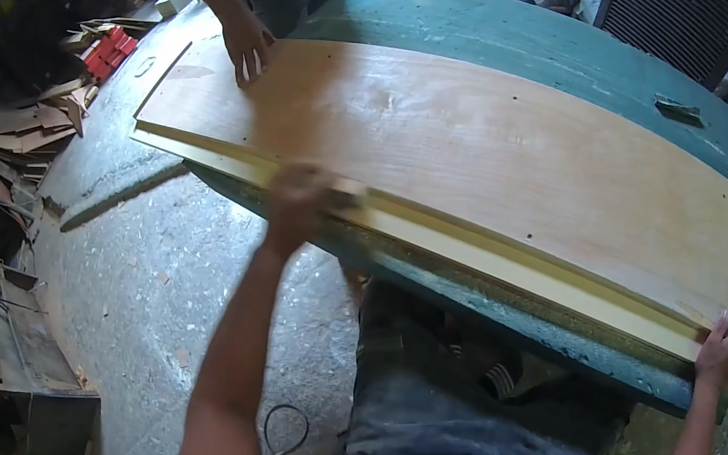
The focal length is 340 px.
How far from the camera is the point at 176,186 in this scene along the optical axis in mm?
1602

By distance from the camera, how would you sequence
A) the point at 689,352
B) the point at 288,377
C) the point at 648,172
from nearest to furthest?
the point at 689,352
the point at 648,172
the point at 288,377

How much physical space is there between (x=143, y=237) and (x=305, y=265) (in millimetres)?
1037

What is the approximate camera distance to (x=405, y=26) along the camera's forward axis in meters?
0.708

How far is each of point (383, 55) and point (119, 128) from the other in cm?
232.3

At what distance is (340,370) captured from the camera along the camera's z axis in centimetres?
107.3

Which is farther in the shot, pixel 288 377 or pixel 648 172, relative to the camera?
pixel 288 377

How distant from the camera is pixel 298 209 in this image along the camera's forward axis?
48.0cm

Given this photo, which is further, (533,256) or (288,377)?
(288,377)

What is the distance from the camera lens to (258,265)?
444 mm

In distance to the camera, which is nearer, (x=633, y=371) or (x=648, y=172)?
(x=633, y=371)

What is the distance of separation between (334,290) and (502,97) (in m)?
0.884

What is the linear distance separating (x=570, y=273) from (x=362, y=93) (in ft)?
1.467

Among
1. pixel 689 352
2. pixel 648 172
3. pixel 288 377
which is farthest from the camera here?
pixel 288 377

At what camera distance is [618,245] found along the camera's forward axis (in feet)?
1.199

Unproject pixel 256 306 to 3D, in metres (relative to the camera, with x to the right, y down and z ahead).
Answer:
(-0.143, 0.102, 0.419)

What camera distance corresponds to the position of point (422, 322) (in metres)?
0.564

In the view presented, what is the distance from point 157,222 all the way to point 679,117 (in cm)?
211.4

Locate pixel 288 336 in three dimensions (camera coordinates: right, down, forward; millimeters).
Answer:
(-277, 388, 1141)

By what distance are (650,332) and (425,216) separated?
0.387m

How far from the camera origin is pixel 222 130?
0.629 m

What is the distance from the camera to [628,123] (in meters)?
0.439

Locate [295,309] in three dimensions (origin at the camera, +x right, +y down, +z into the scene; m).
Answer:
(-0.250, 0.294, 1.180)
